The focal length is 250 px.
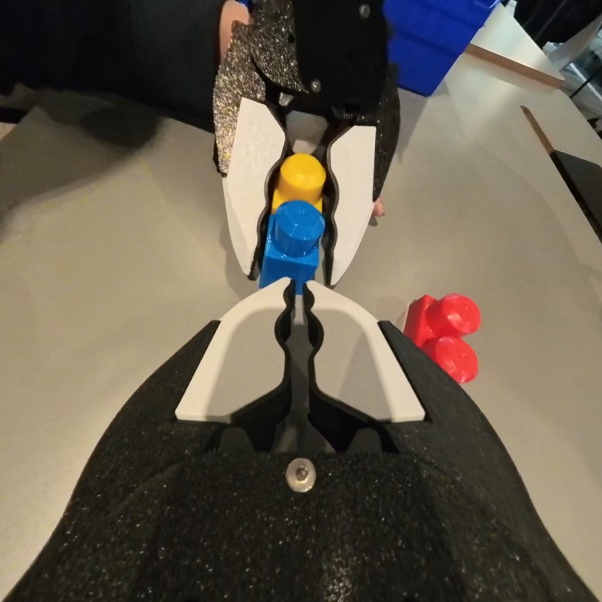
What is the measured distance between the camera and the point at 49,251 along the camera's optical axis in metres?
0.149

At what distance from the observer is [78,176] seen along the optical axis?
175 millimetres

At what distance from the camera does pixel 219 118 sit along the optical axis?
0.132 meters

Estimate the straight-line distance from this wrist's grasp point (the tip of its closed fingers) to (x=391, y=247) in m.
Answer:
0.115

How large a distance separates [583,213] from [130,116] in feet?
1.718

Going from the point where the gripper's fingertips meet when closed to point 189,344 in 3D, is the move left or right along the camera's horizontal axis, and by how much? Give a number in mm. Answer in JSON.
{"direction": "left", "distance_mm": 36}

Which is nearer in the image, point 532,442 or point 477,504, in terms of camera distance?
point 477,504

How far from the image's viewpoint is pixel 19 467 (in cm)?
10.8

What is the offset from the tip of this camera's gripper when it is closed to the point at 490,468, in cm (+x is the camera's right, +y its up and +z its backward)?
(4.1, -4.5, 9.0)

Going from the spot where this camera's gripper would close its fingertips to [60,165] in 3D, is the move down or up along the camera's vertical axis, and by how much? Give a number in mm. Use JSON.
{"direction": "up", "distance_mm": 84}

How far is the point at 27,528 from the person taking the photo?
101 mm

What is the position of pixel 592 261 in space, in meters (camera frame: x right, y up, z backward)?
(0.327, 0.045, -0.284)

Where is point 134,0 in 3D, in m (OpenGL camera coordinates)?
(-0.106, 0.192, -0.162)

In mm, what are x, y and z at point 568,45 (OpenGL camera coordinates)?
(2262, 2158, -2132)

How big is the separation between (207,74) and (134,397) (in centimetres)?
23.4

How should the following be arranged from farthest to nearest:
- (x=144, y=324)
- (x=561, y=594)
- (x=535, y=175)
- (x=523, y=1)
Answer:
(x=523, y=1)
(x=535, y=175)
(x=144, y=324)
(x=561, y=594)

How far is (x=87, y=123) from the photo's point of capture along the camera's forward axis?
0.197 meters

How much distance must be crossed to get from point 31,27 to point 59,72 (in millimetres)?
26

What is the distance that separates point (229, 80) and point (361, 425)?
0.547 feet

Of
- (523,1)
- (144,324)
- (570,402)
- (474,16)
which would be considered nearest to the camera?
(144,324)

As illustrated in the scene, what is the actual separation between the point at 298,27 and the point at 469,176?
267mm

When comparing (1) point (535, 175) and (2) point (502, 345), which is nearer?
(2) point (502, 345)

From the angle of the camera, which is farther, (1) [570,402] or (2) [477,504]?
(1) [570,402]

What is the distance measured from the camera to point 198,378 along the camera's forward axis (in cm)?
7.2

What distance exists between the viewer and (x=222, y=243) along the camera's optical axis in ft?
0.591

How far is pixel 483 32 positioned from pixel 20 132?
85.1 cm

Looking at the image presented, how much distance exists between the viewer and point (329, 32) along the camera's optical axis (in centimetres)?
12.7
